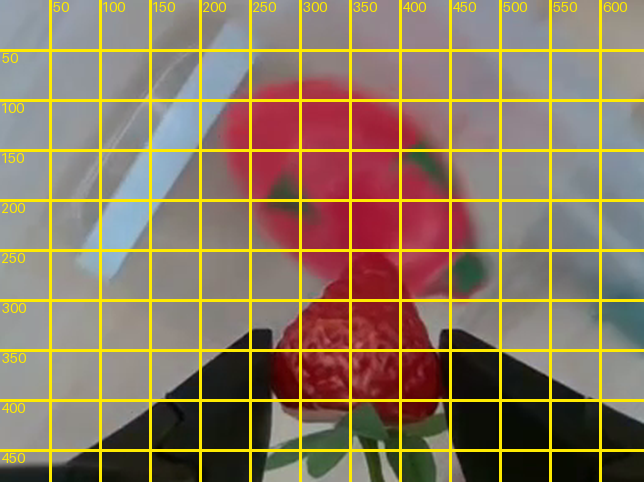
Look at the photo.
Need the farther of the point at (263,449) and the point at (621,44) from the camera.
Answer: the point at (621,44)
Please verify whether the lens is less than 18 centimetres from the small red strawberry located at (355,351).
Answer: yes
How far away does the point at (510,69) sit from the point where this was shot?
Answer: around 16.5 centimetres
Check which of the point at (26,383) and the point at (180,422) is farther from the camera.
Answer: the point at (26,383)
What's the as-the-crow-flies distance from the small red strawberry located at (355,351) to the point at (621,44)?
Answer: around 13.9 centimetres
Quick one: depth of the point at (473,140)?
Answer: around 17.0 centimetres
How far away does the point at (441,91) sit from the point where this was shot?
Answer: around 16.4 centimetres
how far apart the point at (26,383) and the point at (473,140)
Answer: around 15.9 centimetres
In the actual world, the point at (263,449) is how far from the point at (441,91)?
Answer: around 11.8 centimetres
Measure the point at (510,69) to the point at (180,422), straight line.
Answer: around 14.4 centimetres
